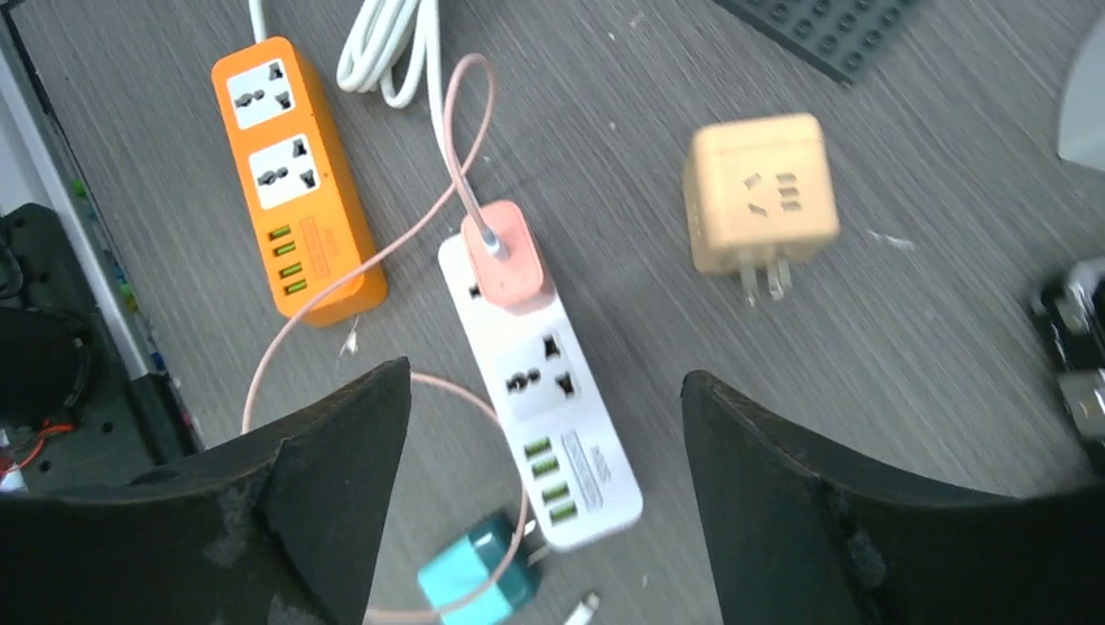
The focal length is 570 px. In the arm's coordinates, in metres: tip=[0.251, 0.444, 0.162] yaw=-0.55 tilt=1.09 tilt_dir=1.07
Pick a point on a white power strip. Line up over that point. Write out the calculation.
White power strip: at (538, 380)
Where the gripper would land: (572, 401)
Error right in the image ≈ -0.015 m
Error up in the image ≈ 0.009 m
Image right, in the arm's axes = (cos(yaw), sin(yaw)) = (cos(-0.55), sin(-0.55)) = (0.853, -0.523)
Image up, in the arm's axes = (-sin(yaw), cos(yaw)) = (0.523, 0.853)
Move = error right · image right + error up · image up = -0.015 · (0.853, -0.523) + 0.009 · (0.523, 0.853) = (-0.008, 0.016) m
Target = tip + move = (0.251, 0.444) + (-0.008, 0.016) = (0.243, 0.460) m
Length of the move = √((-0.008)² + 0.016²) = 0.018 m
Lined up before moving (within 0.02 m)? 0.018 < 0.02, so yes
